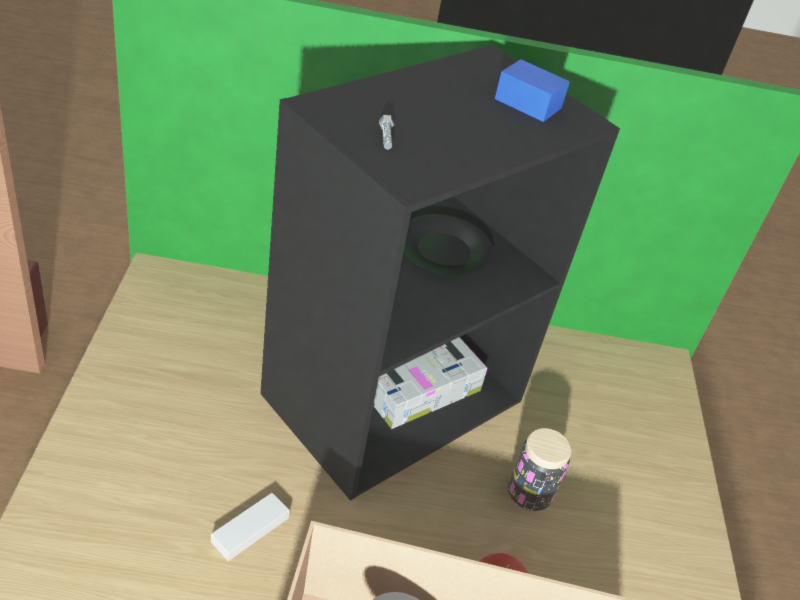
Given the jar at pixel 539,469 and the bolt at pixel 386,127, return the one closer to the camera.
the bolt
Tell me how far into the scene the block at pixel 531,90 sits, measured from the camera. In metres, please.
roughly 1.15 m
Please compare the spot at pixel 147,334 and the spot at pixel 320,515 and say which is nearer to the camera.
the spot at pixel 320,515
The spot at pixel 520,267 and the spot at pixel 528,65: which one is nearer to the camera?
the spot at pixel 528,65
